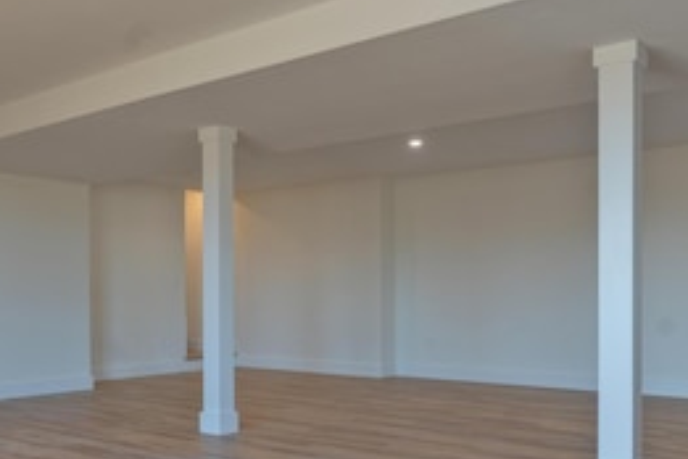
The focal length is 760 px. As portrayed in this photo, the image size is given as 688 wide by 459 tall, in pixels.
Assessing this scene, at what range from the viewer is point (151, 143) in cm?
635

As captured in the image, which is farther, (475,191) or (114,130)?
(475,191)

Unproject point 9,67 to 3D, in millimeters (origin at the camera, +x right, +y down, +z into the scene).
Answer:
(-2226, -1070, 4893)

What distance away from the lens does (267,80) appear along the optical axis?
4.60 meters

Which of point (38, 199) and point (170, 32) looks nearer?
point (170, 32)

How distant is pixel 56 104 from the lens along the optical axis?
5418 mm

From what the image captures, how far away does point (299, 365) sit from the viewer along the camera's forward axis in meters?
9.99

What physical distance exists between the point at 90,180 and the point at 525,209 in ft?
15.6

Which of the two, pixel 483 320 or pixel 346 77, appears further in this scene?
pixel 483 320

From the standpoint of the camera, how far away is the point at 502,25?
12.6 ft

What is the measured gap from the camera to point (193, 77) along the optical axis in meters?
4.64

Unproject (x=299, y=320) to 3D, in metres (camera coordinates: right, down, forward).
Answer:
(-0.64, 1.22, 10.05)

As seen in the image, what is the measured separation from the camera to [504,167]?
8.88m

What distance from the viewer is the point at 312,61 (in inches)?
168

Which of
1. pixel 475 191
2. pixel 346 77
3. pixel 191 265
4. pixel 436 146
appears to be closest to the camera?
pixel 346 77

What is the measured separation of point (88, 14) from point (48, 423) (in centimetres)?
333

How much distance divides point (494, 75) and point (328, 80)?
96 cm

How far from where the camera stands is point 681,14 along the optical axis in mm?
3802

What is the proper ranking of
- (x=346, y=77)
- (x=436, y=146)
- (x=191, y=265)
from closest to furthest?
1. (x=346, y=77)
2. (x=436, y=146)
3. (x=191, y=265)

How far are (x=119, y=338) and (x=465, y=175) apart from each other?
4.50m

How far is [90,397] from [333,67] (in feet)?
15.2

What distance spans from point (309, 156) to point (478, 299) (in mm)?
2624

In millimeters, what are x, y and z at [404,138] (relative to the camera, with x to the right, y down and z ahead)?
(494, -797, 7198)
